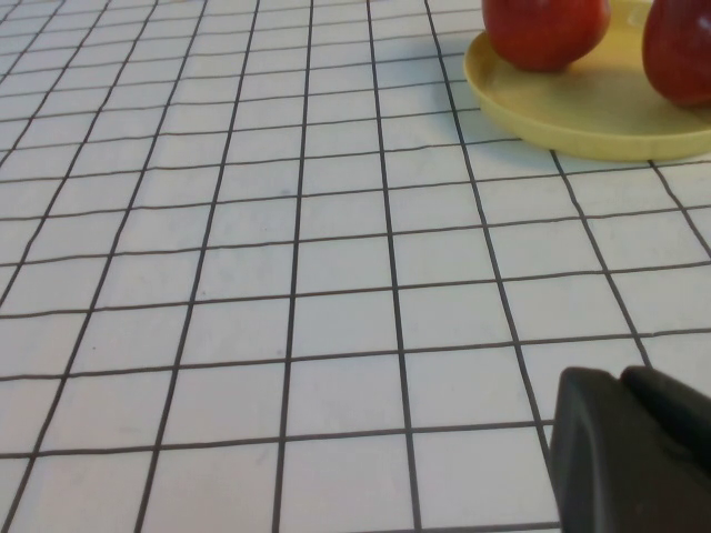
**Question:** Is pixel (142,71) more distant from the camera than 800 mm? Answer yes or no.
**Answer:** No.

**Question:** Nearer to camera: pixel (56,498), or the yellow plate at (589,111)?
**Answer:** Pixel (56,498) is nearer.

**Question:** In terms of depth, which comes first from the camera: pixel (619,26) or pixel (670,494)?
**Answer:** That would be pixel (670,494).

